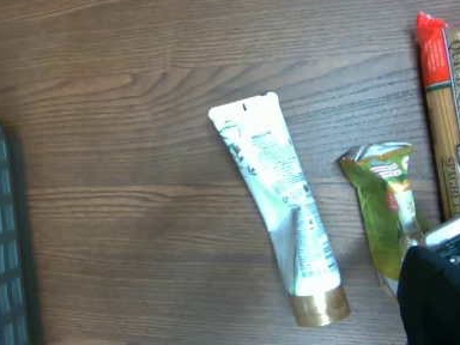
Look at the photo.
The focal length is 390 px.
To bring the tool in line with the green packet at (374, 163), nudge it right.
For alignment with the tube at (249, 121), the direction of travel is right.
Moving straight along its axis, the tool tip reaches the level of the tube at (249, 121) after 26.8 centimetres.
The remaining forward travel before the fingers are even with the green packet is 20.7 centimetres.
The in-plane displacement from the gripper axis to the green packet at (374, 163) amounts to 15.5 centimetres right and 9.4 centimetres down.
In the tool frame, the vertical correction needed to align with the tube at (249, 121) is 8.4 centimetres down.
